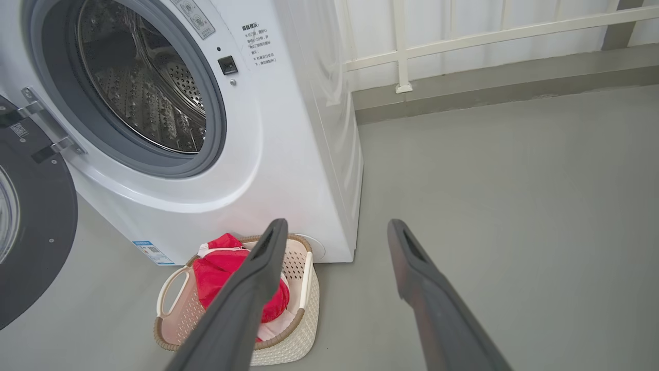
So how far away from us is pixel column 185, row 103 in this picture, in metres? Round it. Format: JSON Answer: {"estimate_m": 0.74}
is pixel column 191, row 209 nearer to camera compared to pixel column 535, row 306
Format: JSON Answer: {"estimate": false}
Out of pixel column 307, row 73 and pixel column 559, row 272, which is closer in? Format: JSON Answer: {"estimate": "pixel column 307, row 73"}
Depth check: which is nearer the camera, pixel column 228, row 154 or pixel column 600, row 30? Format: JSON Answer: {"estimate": "pixel column 228, row 154"}
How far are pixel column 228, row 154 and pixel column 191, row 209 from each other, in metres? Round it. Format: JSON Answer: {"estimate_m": 0.17}
